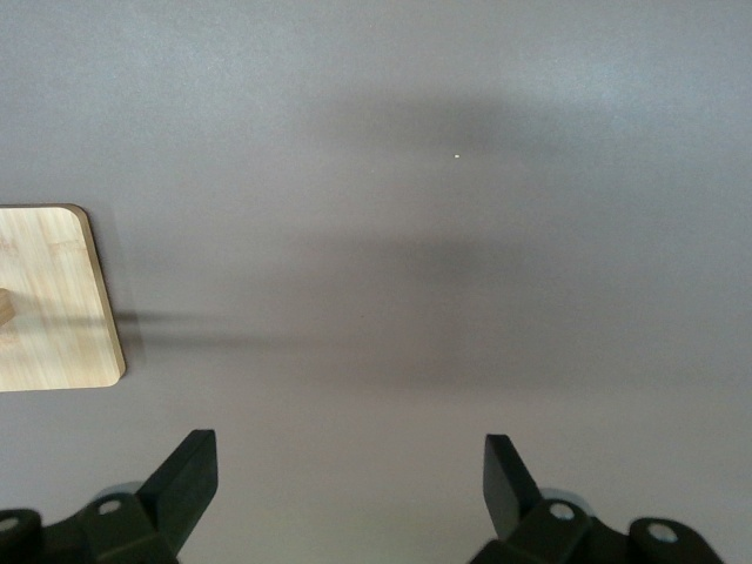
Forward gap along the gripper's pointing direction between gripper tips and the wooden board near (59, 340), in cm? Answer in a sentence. Projected onto the approach axis, the distance from the fingertips to the wooden board near (59, 340) comes to 21.5 centimetres.
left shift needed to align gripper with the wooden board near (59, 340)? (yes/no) Yes.
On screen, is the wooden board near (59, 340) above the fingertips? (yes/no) Yes.
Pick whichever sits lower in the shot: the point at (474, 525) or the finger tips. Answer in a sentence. In the shot, the point at (474, 525) appears lower than the finger tips.
